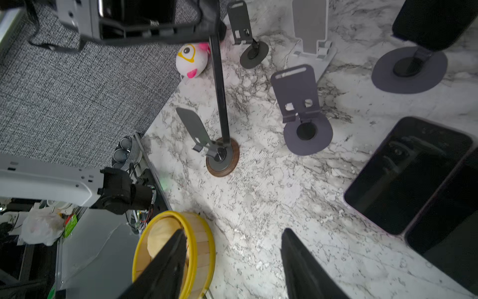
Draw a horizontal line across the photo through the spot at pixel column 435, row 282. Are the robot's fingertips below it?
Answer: no
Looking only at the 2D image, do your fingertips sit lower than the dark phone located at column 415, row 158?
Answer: yes
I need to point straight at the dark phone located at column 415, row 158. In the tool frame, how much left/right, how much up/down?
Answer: right 24 cm, down 3 cm
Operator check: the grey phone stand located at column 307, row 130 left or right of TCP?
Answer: right
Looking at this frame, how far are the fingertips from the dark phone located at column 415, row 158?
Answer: 28 cm
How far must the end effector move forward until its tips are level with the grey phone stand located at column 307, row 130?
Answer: 22 cm
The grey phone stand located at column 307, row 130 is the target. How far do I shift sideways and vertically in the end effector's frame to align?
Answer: right 14 cm, down 3 cm
